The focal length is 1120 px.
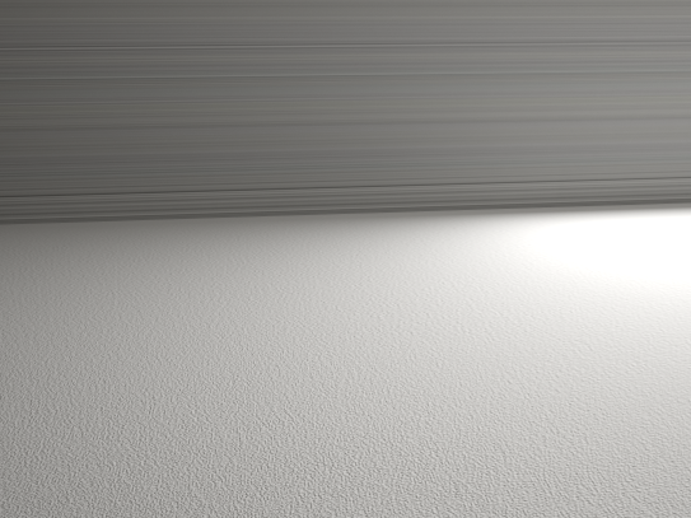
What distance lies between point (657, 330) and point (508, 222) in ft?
4.05

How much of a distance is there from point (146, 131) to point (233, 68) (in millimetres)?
362

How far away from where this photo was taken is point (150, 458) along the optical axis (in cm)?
197

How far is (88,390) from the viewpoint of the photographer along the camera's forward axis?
7.54 feet

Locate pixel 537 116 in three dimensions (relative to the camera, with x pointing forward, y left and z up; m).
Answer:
(3.93, -0.68, 0.50)

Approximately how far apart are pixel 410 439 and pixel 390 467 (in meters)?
0.12

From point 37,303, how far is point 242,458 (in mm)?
1153

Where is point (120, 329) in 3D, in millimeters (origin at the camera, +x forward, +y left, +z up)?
(2689, 523, -160)

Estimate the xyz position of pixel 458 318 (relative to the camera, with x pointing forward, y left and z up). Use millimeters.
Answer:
(2712, -273, -143)

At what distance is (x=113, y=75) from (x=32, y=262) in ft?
2.53

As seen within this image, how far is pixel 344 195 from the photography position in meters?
3.94

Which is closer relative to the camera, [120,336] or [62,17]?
[120,336]

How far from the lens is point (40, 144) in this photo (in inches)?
150

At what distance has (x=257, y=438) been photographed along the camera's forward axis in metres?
2.04

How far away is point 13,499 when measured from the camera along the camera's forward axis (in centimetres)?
183

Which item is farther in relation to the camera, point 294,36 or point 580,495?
point 294,36

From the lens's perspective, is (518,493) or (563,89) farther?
(563,89)

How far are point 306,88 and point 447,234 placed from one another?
0.73 m

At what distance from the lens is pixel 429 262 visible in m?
3.25

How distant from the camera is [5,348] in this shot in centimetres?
257

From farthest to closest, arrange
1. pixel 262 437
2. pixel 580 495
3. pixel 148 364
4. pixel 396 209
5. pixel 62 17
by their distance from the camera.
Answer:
pixel 396 209 > pixel 62 17 > pixel 148 364 > pixel 262 437 > pixel 580 495

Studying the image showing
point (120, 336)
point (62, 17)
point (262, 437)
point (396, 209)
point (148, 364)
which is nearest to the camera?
point (262, 437)

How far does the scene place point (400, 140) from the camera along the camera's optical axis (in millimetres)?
3910
